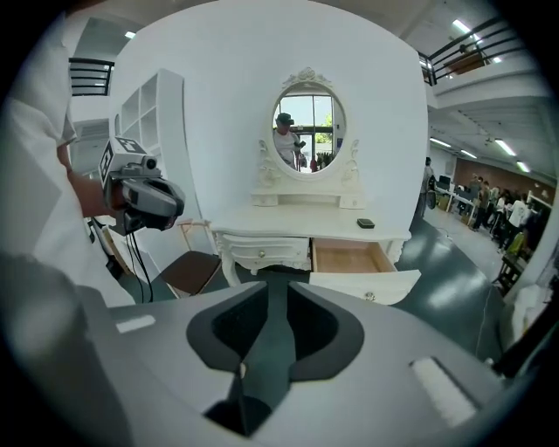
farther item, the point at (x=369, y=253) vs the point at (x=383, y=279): the point at (x=369, y=253)
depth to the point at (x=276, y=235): 58.5 centimeters
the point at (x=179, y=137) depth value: 85.4 centimeters
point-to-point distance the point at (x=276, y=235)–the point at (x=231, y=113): 90.9 centimeters
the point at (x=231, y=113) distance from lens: 75.8 centimeters
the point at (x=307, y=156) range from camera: 81.0 centimeters
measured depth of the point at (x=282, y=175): 86.3 centimeters
